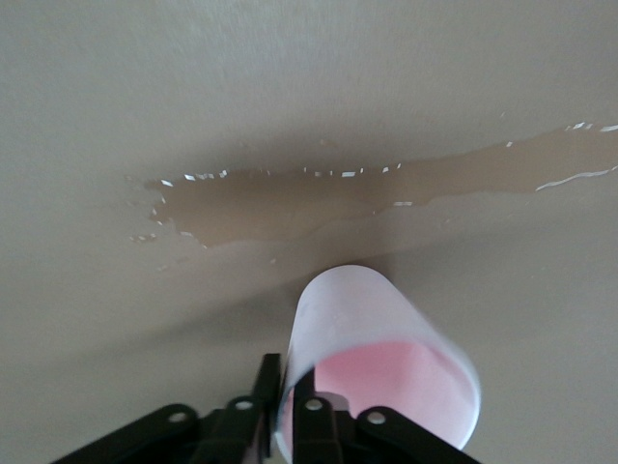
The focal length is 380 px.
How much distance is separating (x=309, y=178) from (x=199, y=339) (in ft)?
0.380

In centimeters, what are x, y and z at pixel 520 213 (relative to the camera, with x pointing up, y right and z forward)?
(1.3, 11.6, 20.6)

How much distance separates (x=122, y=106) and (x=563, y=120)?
0.217m

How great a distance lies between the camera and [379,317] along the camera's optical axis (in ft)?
0.507

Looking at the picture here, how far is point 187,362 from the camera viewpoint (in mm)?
227

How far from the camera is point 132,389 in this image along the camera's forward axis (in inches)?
9.10

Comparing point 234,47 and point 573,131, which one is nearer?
point 234,47

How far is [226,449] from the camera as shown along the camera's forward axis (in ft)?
0.295

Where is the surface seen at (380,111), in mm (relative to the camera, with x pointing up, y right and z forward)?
(60, 34, 182)

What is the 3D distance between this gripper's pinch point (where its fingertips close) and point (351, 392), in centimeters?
4.8

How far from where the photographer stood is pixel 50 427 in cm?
23.7

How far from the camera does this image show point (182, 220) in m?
0.195

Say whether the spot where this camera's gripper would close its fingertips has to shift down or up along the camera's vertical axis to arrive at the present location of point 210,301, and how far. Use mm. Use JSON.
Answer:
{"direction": "up", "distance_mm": 25}

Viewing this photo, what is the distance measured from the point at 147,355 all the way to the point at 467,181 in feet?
0.684

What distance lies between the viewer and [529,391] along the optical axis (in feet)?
0.835

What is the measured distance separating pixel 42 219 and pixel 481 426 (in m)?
0.305

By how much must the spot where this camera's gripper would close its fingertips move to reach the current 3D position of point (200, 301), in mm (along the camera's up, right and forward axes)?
(25, -53, 48)

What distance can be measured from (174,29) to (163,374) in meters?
0.190

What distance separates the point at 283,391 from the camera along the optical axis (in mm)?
138

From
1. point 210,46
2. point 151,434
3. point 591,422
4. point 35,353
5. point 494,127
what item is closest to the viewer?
point 151,434

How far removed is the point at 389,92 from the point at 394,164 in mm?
35

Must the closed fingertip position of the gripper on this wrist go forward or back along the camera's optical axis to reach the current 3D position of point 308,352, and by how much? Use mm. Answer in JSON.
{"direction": "back", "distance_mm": 21}

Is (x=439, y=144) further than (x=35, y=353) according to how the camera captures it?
No

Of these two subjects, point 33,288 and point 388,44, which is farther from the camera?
point 33,288

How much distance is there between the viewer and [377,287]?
18.7 centimetres

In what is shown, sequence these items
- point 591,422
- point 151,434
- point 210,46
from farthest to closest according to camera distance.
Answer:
point 591,422 → point 210,46 → point 151,434

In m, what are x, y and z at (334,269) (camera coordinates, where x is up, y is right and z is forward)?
(-0.018, 0.013, 0.208)
